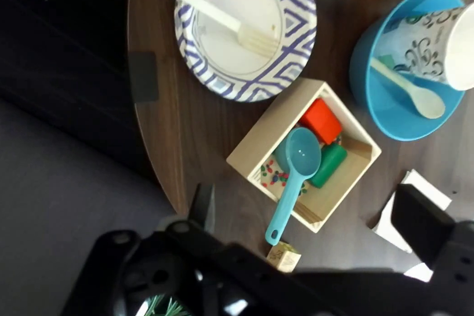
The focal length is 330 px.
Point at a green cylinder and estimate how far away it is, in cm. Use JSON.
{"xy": [329, 165], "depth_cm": 43.1}
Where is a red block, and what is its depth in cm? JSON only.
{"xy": [321, 121], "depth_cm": 39.7}
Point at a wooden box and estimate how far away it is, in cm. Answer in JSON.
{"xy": [260, 137], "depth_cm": 37.4}
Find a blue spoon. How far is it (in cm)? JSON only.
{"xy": [285, 204], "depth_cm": 37.1}
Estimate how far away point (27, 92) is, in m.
1.129
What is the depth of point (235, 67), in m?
0.362
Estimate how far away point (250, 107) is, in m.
0.392
